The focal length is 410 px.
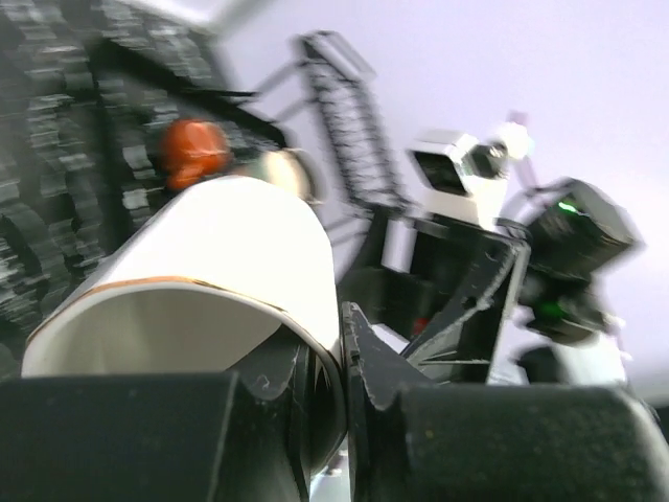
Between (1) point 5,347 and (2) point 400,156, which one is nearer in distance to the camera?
(1) point 5,347

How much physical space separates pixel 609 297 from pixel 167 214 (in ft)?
2.785

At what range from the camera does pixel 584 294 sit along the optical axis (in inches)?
13.02

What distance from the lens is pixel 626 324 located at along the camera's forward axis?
751 millimetres

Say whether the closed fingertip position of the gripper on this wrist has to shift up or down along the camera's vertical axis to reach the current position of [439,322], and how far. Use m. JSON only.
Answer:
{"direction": "down", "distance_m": 0.020}

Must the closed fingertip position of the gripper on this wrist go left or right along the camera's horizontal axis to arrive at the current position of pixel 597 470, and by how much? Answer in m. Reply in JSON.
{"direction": "right", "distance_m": 0.021}

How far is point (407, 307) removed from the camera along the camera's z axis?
30.9cm

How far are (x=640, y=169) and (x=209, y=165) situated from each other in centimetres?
70.7

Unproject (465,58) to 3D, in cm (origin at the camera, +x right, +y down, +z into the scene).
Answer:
(23.9, -36.3, 74.5)

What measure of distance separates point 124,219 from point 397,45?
0.593m

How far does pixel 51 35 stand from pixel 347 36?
51.1cm

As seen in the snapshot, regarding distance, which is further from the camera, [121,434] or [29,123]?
[29,123]

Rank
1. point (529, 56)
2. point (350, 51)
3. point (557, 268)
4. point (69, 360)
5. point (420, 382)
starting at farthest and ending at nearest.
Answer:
point (350, 51) → point (529, 56) → point (557, 268) → point (69, 360) → point (420, 382)

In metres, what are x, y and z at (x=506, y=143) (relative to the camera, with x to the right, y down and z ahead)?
(0.112, -0.073, 0.265)

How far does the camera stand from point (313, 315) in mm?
100

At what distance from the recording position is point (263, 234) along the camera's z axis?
11.5 centimetres

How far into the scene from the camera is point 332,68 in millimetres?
669

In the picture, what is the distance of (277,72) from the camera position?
0.884m

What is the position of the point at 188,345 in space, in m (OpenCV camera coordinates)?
(-0.052, 0.032, 0.145)

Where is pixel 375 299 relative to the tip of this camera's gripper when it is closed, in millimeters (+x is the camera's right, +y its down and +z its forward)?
(33, 16, 170)

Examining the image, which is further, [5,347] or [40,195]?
[40,195]

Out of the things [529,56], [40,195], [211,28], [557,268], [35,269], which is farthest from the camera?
[211,28]

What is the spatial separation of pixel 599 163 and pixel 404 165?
34.6cm

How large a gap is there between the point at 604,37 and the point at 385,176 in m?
0.429

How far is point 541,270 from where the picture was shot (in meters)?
0.311

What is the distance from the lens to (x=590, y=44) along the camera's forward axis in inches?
26.39

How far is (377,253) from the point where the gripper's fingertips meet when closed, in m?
0.163
